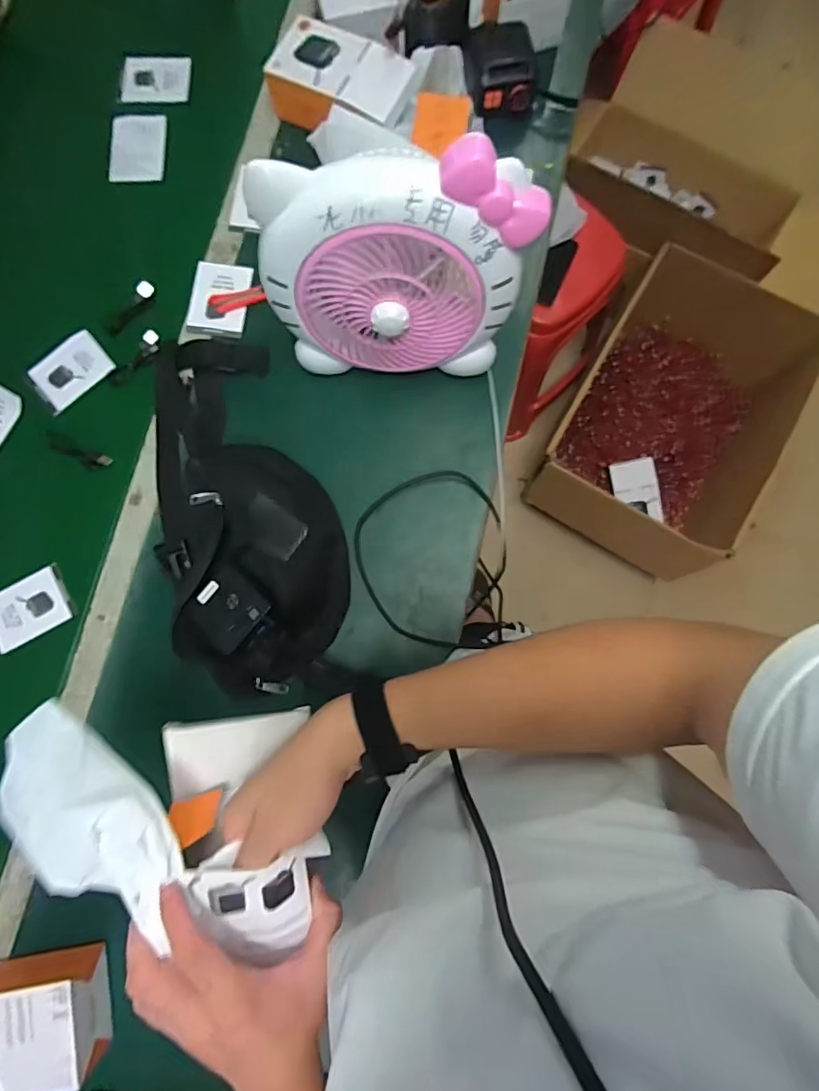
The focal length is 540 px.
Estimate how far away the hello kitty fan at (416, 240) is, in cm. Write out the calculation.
Opposite edges: (246, 211), (552, 211)
True span ≈ 30.5 cm
Apparent span = 552 − 246 = 306 px
Distance from the camera = focal length × true span ÷ apparent span = 540 × 30.5 ÷ 306 = 53.8 cm
